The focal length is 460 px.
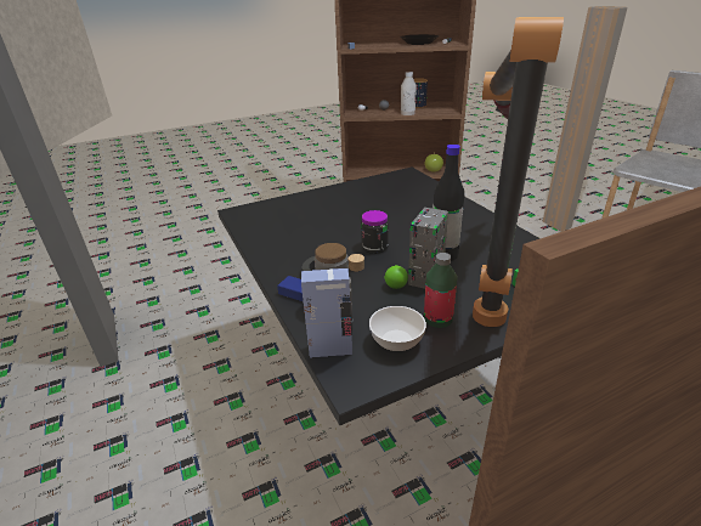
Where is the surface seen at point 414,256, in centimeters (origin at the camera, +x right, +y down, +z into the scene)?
(15.3, -1.4, 108.8)

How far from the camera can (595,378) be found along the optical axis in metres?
0.354

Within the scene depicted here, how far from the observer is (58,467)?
147.0 cm

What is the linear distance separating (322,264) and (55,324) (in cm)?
172.5

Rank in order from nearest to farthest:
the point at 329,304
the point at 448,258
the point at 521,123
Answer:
the point at 521,123 < the point at 329,304 < the point at 448,258

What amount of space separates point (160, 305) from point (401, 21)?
167.8 centimetres

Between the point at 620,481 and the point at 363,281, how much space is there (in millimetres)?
727

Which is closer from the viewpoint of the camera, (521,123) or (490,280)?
(521,123)

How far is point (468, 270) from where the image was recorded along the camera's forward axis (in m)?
1.186

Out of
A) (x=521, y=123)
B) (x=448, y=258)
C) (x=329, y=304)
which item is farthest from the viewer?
(x=448, y=258)

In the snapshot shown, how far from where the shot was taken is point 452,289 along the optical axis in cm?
95.2

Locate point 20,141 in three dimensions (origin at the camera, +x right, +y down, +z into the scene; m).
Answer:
(-0.992, -0.364, 1.384)

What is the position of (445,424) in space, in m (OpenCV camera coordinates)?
(0.323, 0.551, 1.554)

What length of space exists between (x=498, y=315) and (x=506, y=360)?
2.287 ft

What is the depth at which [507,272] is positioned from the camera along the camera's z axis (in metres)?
0.937

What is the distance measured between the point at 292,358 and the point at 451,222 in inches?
38.50

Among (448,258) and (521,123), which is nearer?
(521,123)

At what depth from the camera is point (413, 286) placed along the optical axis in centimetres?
113.3

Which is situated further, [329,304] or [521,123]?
[329,304]

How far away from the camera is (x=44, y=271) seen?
8.178ft

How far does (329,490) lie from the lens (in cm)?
137.0

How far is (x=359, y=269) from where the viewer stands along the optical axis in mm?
1197

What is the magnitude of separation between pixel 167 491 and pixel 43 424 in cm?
59.1
